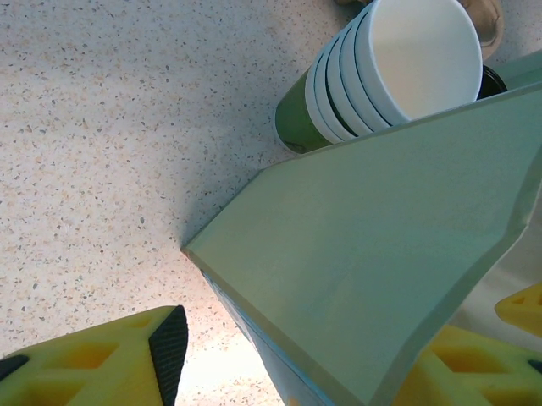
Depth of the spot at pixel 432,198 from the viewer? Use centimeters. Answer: It's roughly 9.5 cm from the lens.
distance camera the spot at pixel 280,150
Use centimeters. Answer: About 34.1 cm from the camera.
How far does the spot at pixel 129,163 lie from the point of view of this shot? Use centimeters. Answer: It's 28.8 cm away.
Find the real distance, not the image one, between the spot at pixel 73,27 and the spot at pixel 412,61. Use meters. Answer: I get 0.270 m.
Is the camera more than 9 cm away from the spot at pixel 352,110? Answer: Yes.
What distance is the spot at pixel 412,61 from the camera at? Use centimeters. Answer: Somewhere near 19.6 cm.
